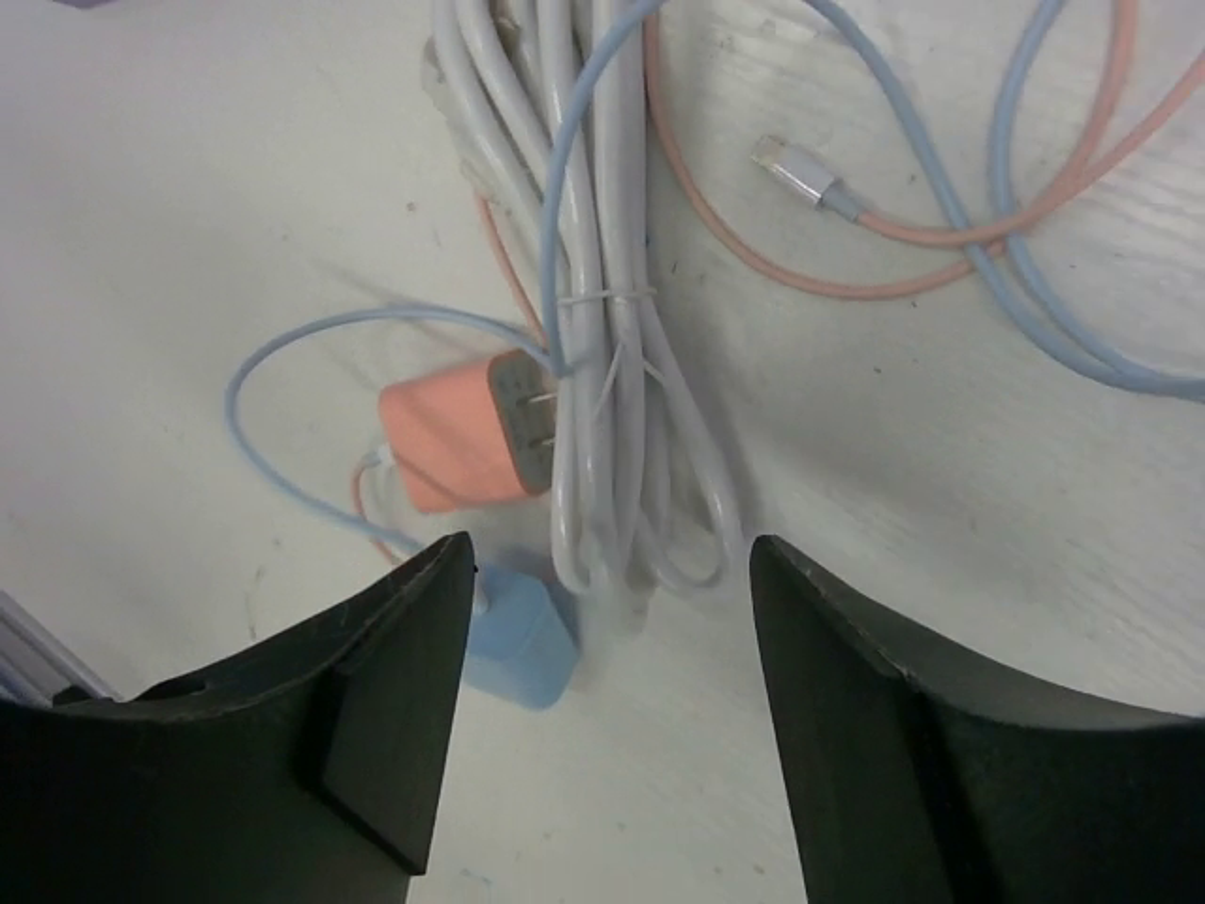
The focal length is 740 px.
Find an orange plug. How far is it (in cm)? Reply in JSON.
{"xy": [462, 443], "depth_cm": 20.7}
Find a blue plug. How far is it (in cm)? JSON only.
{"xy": [518, 643], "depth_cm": 20.8}
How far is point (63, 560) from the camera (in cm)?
37.7
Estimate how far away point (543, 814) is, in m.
0.28
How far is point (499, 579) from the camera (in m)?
0.22
